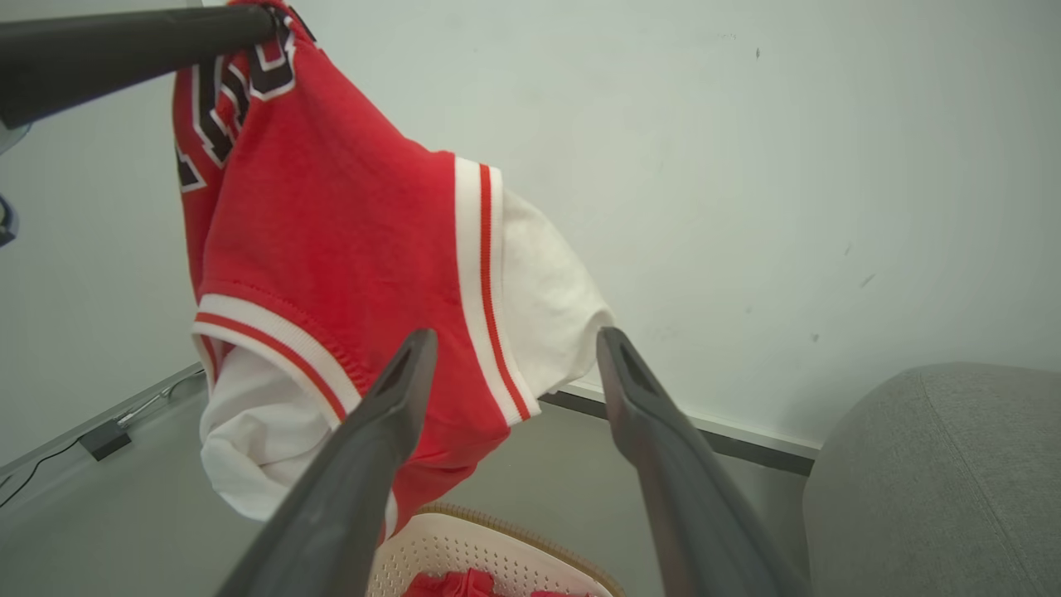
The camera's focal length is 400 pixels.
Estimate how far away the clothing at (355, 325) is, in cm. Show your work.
Actual size ≈ 17.8 cm
Edge pixels: (174, 120), (476, 462)
Size in the image = sqrt((476 - 174)^2 + (462 - 120)^2) = 456 px
Depth = focal length * actual size / size in the image = 400 * 17.8 / 456 = 15.6 cm
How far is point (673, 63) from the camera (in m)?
0.457
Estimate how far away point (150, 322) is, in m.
0.688
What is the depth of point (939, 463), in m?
0.293
